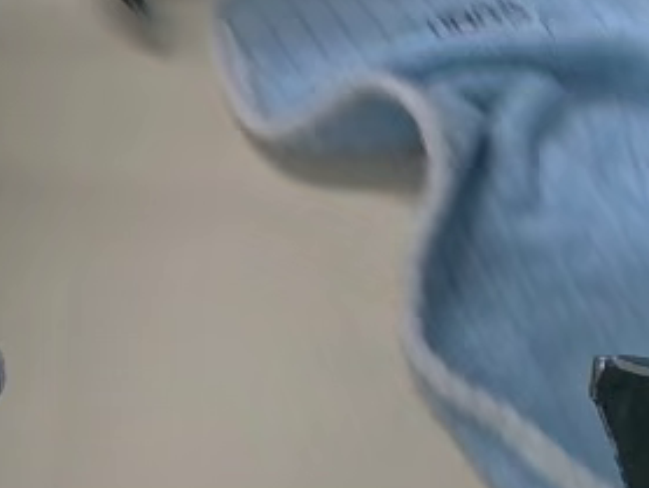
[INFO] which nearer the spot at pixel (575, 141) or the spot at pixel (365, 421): spot at pixel (365, 421)
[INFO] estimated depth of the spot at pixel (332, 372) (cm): 24.9
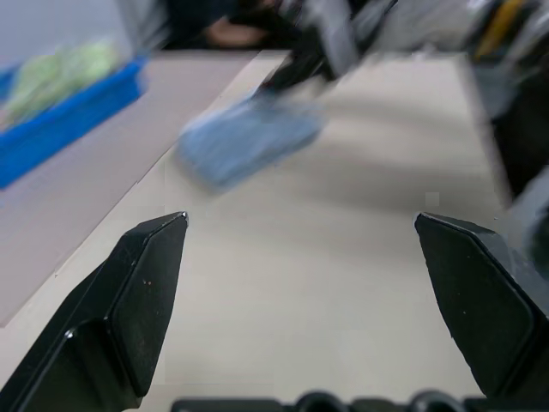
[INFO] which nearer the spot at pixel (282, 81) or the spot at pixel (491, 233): spot at pixel (491, 233)
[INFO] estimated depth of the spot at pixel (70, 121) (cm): 46.0
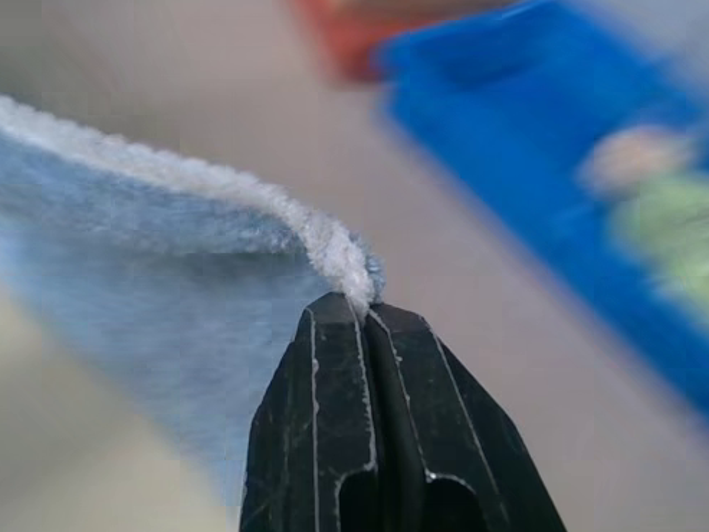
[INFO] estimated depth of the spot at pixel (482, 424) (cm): 6.7
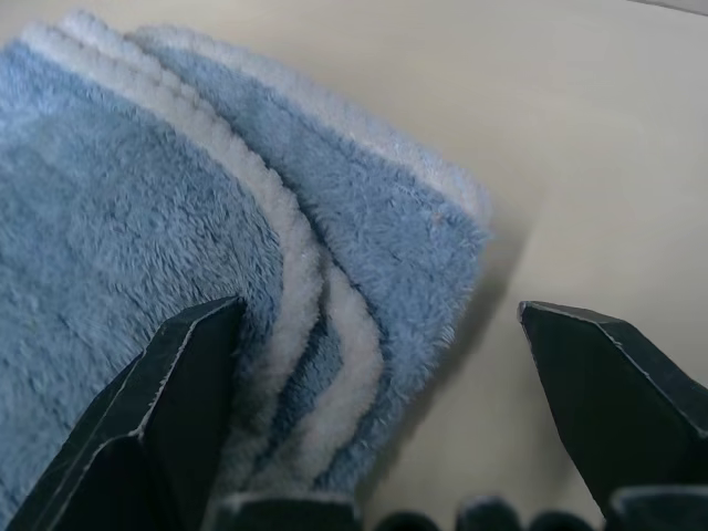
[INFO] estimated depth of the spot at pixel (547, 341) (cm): 8.6
